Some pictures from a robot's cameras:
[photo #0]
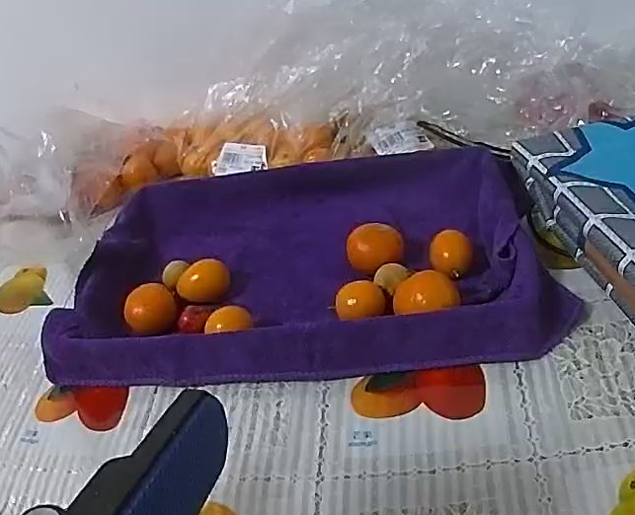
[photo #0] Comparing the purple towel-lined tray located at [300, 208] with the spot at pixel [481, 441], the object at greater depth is the purple towel-lined tray located at [300, 208].
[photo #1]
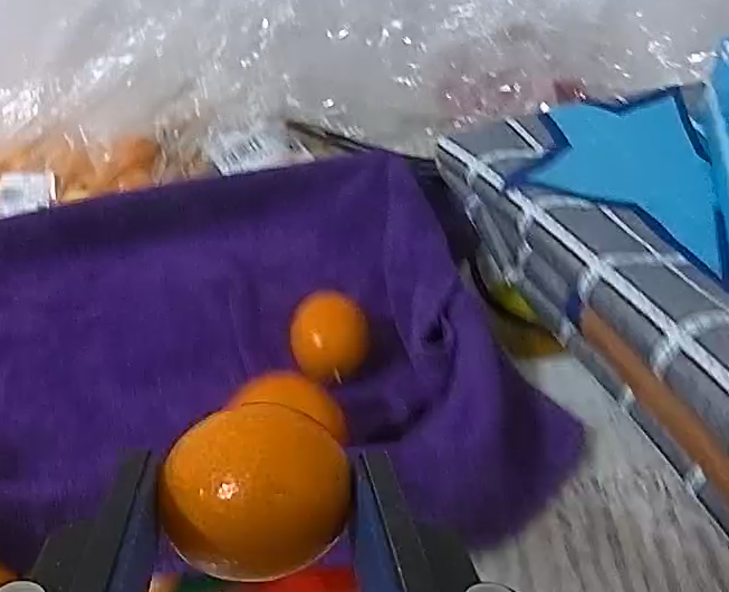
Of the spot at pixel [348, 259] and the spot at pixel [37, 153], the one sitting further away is the spot at pixel [37, 153].
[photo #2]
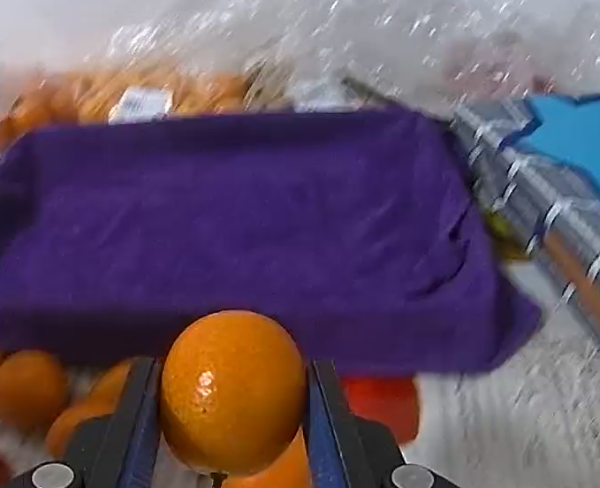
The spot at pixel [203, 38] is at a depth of 48.4 cm.
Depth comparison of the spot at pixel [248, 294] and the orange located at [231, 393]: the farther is the spot at pixel [248, 294].
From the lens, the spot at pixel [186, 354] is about 10.8 cm away.
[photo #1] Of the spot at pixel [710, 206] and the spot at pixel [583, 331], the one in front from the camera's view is the spot at pixel [583, 331].
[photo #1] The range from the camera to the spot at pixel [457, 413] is 22.2 cm.
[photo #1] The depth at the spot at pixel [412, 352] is 26.6 cm.
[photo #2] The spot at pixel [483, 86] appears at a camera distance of 43.6 cm.
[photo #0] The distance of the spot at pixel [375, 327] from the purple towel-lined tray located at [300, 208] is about 20.1 cm.
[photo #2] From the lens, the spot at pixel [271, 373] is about 10.7 cm away.
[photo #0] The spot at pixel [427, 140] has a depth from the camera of 55.1 cm.
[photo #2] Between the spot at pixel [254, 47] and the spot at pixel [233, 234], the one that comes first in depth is the spot at pixel [233, 234].
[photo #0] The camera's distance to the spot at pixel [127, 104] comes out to 70.4 cm.
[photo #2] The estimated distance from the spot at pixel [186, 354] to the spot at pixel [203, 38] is 43.9 cm.
